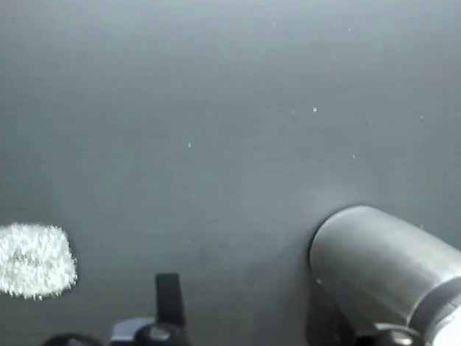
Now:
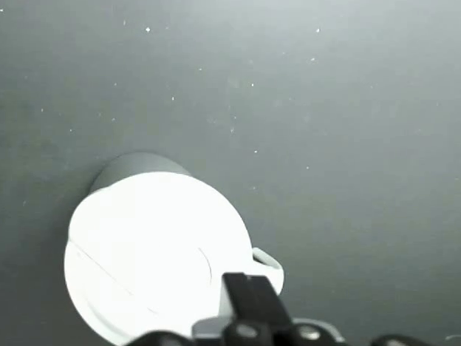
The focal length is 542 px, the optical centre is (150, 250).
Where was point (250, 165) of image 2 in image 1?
[440, 183]
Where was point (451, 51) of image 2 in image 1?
out of view
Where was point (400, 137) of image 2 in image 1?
out of view
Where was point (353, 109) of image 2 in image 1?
out of view
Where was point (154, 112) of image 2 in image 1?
[341, 172]
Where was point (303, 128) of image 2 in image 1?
out of view
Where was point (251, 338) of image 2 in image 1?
on the gripper
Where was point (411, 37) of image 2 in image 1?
out of view
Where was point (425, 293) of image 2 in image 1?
out of view
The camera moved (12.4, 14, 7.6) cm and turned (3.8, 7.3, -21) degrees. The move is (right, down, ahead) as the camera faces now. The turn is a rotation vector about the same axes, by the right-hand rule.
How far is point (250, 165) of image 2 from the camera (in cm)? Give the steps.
In image 1: (440, 183)
Lens distortion: small
With the camera's turn undone = (440, 183) rotated by (-3.8, -7.3, 21) degrees = (356, 311)
Shift in y = 311 − 165 = 146 px
Pixels from centre = 311 − 250 = 61 px
Depth = (focal length × move down − pixels from centre × move ahead) ÷ shift = (542 × 14 − 61 × 7.6) ÷ 146 = (7588 − 463.6) ÷ 146 = 7124.4 ÷ 146 = 48.8 cm
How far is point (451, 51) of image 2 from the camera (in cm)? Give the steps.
In image 1: out of view, so can't triangulate
Depth by eye ≈ 47.3 cm
